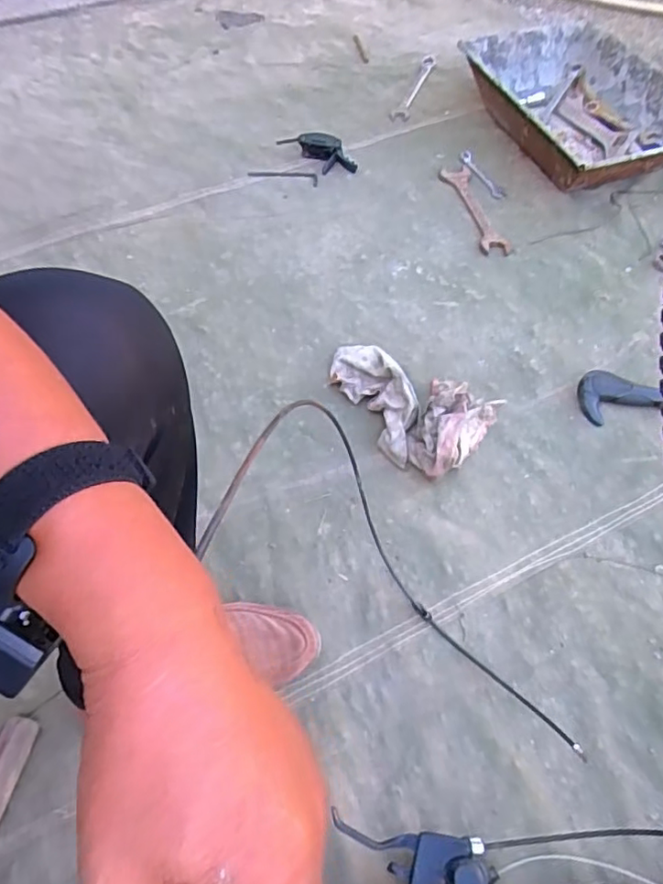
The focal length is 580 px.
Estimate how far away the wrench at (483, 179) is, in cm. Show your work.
Edges: (461, 153), (503, 198)
Real size across the line of sight ≈ 11.6 cm
Size in the image = √((503 - 461)² + (198 - 153)²) = 62 px
Distance from the camera = focal length · real size / size in the image = 580 · 11.6 / 62 = 108.5 cm
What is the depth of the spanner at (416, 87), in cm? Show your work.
Edges: (430, 55), (395, 121)
Real size across the line of sight ≈ 15.9 cm
Size in the image = √((430 - 395)² + (121 - 55)²) = 75 px
Distance from the camera = focal length · real size / size in the image = 580 · 15.9 / 75 = 123.0 cm
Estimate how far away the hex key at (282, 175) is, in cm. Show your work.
Edges: (249, 171), (318, 181)
Real size across the line of sight ≈ 13.3 cm
Size in the image = √((318 - 249)² + (181 - 171)²) = 70 px
Distance from the camera = focal length · real size / size in the image = 580 · 13.3 / 70 = 110.2 cm
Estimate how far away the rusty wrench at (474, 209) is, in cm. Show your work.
Edges: (456, 170), (505, 255)
Real size across the line of sight ≈ 17.4 cm
Size in the image = √((505 - 456)² + (255 - 170)²) = 98 px
Distance from the camera = focal length · real size / size in the image = 580 · 17.4 / 98 = 103.0 cm
